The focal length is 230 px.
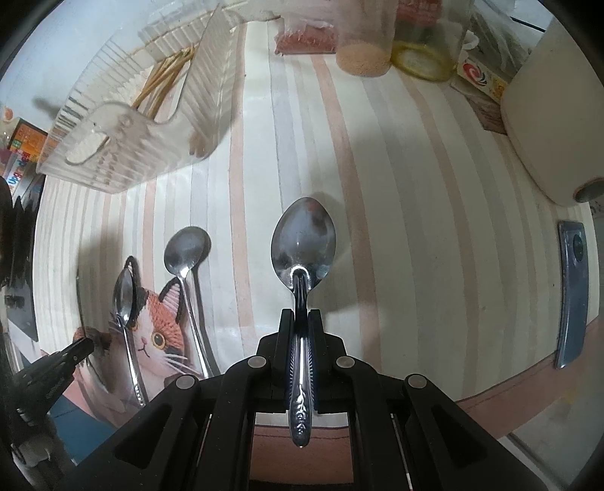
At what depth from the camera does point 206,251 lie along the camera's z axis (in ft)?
0.565

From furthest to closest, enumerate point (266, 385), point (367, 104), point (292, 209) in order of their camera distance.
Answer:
1. point (367, 104)
2. point (292, 209)
3. point (266, 385)

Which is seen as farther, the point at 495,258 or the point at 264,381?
the point at 495,258

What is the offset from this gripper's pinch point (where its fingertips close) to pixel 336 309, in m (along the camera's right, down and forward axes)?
(0.023, -0.001, 0.027)

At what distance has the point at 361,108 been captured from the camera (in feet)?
0.541

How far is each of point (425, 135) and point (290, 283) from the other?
162 millimetres

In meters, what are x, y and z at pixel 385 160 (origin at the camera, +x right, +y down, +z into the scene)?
(0.065, -0.074, 0.159)

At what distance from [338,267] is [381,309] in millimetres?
42

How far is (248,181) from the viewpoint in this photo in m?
0.172

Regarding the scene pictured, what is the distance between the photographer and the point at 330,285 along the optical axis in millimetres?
158

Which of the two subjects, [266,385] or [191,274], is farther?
[191,274]

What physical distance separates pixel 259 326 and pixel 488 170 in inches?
9.23

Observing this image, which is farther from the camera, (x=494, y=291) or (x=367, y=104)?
(x=367, y=104)

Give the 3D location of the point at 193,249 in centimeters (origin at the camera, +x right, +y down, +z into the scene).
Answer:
(-8.6, -0.6, 17.3)

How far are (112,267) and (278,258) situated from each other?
196 mm

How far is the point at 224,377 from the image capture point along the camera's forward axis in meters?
0.067

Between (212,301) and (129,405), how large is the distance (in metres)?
0.191

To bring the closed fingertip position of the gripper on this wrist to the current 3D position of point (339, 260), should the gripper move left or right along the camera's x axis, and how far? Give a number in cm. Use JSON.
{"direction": "right", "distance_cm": 2.5}

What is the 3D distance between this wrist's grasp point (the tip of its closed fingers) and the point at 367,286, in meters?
0.054

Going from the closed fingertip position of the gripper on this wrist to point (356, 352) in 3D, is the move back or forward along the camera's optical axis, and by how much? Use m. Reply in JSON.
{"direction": "forward", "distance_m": 0.022}

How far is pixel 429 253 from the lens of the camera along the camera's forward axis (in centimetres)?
15.0

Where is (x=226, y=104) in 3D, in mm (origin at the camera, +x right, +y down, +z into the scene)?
(-72, -148, 182)

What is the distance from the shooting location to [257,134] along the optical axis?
175 millimetres

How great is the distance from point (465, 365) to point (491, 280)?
2.82 inches

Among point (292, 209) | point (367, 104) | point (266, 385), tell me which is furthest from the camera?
point (367, 104)

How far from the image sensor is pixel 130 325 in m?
0.175

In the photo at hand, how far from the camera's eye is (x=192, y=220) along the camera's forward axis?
0.580ft
